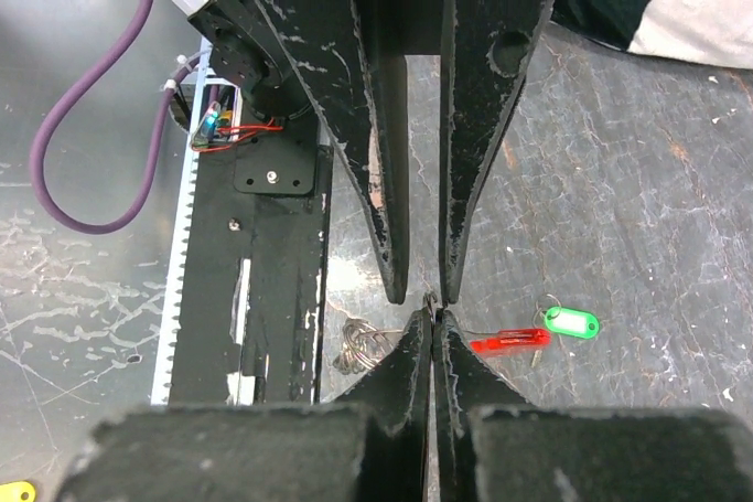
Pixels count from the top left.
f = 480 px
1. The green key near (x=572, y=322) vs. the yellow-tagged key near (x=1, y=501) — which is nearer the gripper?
the green key
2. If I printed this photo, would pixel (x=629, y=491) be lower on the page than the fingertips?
yes
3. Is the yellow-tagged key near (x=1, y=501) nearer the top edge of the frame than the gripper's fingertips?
no
